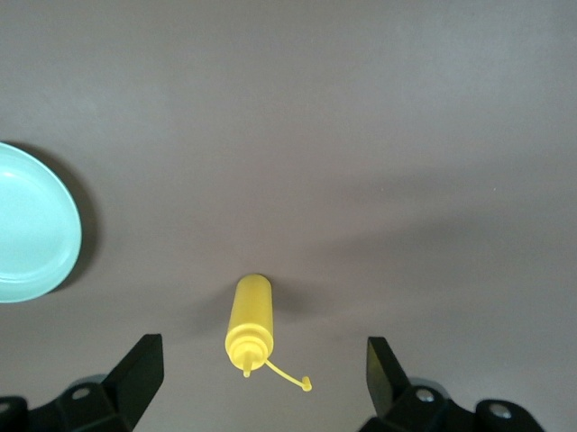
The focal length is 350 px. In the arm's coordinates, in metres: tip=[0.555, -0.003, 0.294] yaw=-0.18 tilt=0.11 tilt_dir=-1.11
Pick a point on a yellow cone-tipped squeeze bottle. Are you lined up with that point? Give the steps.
Yellow cone-tipped squeeze bottle: pixel (249, 342)
Where the gripper would land: (265, 218)
Error right in the picture ≈ -0.018 m
Error up in the picture ≈ -0.092 m
Picture right, in the arm's axes = (cos(yaw), sin(yaw)) = (cos(-0.18), sin(-0.18)) = (0.984, -0.179)
Picture up, in the arm's axes = (-sin(yaw), cos(yaw)) = (0.179, 0.984)
Move = error right × picture right + error up × picture up = -0.018 × (0.984, -0.179) + (-0.092) × (0.179, 0.984) = (-0.034, -0.087) m
Goal = tip + move = (0.555, -0.003) + (-0.034, -0.087) = (0.521, -0.090) m
Distance to move = √((-0.034)² + (-0.087)²) = 0.093 m
Lined up (within 0.02 m)? 0.093 ≥ 0.02, so no
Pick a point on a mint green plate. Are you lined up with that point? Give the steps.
Mint green plate: pixel (41, 229)
Where the gripper would land: (265, 218)
Error right in the picture ≈ -0.279 m
Error up in the picture ≈ -0.008 m
Picture right, in the arm's axes = (cos(yaw), sin(yaw)) = (cos(-0.18), sin(-0.18)) = (0.984, -0.179)
Picture up, in the arm's axes = (-sin(yaw), cos(yaw)) = (0.179, 0.984)
Move = error right × picture right + error up × picture up = -0.279 × (0.984, -0.179) + (-0.008) × (0.179, 0.984) = (-0.276, 0.042) m
Goal = tip + move = (0.555, -0.003) + (-0.276, 0.042) = (0.279, 0.039) m
Distance to move = √((-0.276)² + 0.042²) = 0.279 m
Lined up (within 0.02 m)? 0.279 ≥ 0.02, so no
